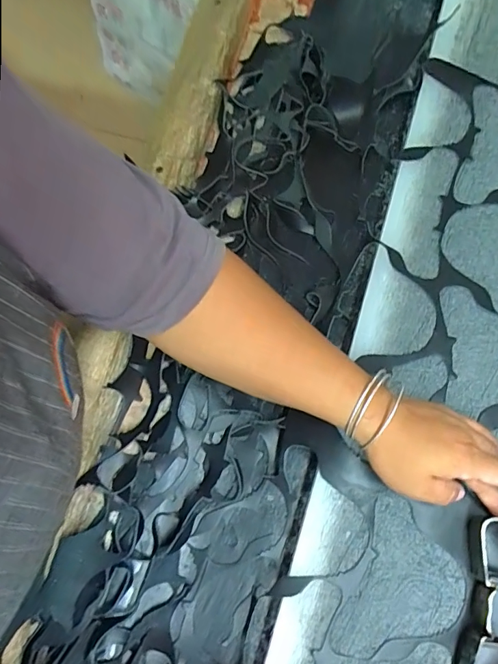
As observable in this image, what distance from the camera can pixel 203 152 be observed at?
0.50m

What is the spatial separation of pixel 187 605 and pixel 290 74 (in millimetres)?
525

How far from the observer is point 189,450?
414 mm

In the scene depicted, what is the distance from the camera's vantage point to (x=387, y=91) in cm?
50.8

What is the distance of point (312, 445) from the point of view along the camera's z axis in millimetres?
388

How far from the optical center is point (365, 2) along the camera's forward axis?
567 mm

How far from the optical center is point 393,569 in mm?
343

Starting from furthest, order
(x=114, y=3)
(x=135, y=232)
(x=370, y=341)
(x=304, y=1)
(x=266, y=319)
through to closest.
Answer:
1. (x=114, y=3)
2. (x=304, y=1)
3. (x=370, y=341)
4. (x=266, y=319)
5. (x=135, y=232)

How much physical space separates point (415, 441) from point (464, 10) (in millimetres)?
477

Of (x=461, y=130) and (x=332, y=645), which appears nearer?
(x=332, y=645)

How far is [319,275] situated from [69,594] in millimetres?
361

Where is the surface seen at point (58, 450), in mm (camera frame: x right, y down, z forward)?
(-108, 73, 274)

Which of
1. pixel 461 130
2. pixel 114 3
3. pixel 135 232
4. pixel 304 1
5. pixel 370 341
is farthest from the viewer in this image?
pixel 114 3

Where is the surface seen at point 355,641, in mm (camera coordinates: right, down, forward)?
(87, 257, 328)

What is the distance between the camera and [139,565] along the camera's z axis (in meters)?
0.38

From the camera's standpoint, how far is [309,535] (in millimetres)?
362

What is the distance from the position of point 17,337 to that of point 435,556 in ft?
1.13

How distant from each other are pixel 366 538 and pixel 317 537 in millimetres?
43

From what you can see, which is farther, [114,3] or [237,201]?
[114,3]

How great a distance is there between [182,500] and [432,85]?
485 millimetres

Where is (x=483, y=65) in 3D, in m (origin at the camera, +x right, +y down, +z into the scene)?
(0.245, -0.268, 0.484)

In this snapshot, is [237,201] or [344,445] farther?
[237,201]

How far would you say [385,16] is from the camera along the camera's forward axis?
563 millimetres
